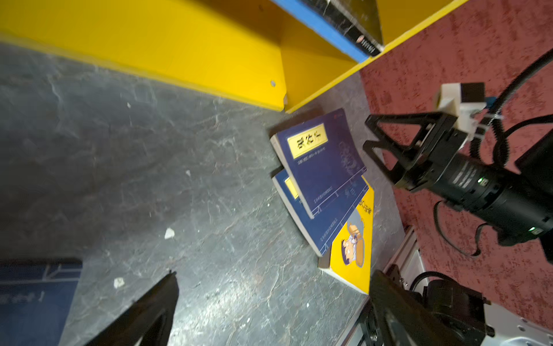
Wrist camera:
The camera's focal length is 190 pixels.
**Question:** Suppose the navy book located at (314, 147) were carried across to the other side of the gripper. Would the gripper then be to the right of it, as the camera sees it?
**Answer:** yes

**Question:** If y coordinates were measured upward from the bottom edge of the photo, which of the yellow book located at (344, 262) or the navy book located at (314, 147) would have the smaller y?
**Answer:** the yellow book

**Question:** Which gripper side, right or left, should face away from the yellow book located at (344, 262) for a sideways push, as the camera sees it?
**Answer:** left

